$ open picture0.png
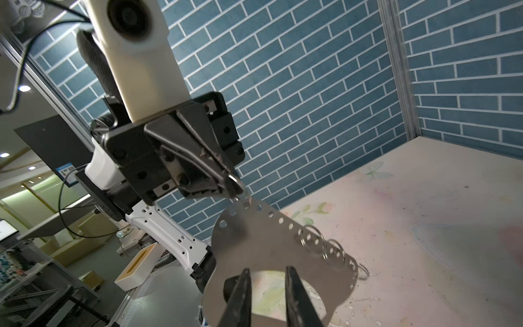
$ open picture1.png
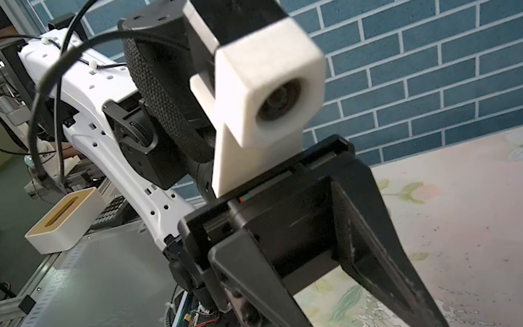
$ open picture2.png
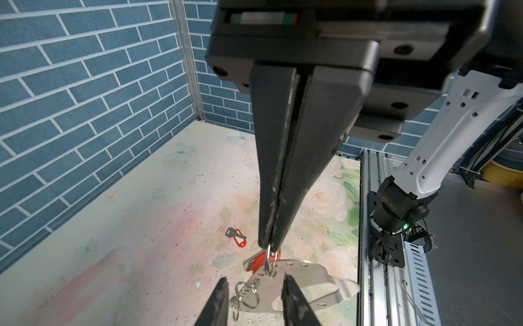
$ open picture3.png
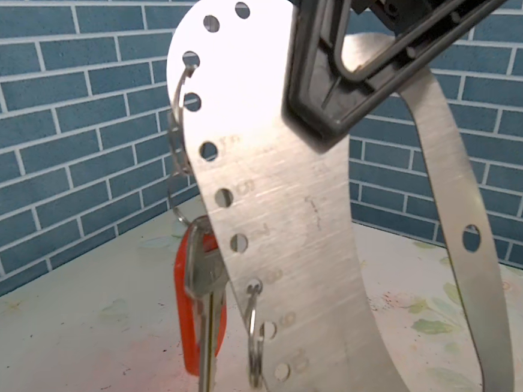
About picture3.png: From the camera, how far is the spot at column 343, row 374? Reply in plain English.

The estimated depth of the spot at column 343, row 374 from the camera is 0.108 meters.

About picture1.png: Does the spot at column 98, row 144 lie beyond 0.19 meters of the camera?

Yes.

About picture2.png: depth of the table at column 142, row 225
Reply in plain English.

The camera is separated from the table at column 142, row 225 by 0.474 meters.

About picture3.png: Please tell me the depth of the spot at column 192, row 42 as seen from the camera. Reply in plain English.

The distance from the camera to the spot at column 192, row 42 is 0.101 meters.

